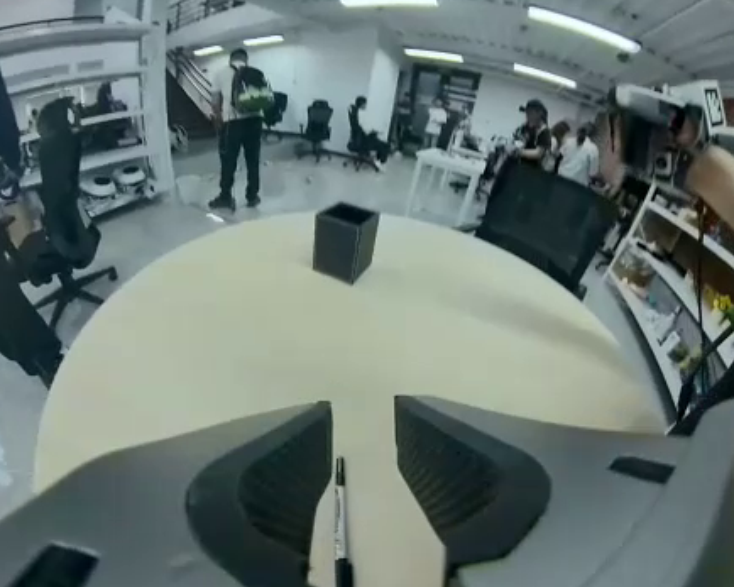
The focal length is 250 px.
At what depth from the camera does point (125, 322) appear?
0.305 m

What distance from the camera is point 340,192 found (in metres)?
3.231

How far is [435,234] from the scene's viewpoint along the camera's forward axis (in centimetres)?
68.0

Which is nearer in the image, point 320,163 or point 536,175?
point 536,175

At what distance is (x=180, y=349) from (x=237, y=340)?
0.268 ft

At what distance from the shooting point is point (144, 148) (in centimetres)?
204.9

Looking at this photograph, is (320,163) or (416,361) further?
(320,163)

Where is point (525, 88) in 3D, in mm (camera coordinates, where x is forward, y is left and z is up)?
(3876, -3362, 4177)

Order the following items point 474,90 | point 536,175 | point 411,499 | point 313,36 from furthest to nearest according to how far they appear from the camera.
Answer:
point 474,90 → point 313,36 → point 536,175 → point 411,499

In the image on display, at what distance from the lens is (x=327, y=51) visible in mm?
3605

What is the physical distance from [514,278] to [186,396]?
2.185 ft

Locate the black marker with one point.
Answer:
(339,537)

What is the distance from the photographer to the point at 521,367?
1.206ft

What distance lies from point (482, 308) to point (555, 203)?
79.3 centimetres

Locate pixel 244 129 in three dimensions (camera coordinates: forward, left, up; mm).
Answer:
(1941, 1137, 1514)

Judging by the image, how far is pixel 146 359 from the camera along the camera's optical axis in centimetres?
27.5

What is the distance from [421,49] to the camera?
3.698 m

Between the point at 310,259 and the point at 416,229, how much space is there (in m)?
0.330
